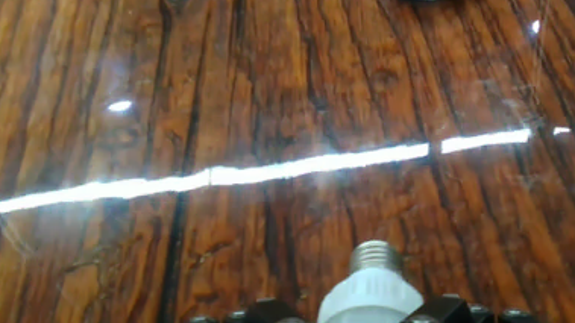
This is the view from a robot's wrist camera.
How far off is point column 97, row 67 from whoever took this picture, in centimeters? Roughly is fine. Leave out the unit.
49
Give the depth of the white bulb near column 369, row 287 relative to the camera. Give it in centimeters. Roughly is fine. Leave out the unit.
29
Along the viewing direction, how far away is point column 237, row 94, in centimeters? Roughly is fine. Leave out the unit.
44
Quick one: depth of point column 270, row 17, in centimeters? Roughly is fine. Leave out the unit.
48
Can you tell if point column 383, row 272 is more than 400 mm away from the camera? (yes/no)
no
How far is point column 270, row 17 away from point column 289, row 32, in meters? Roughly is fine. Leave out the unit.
0.02
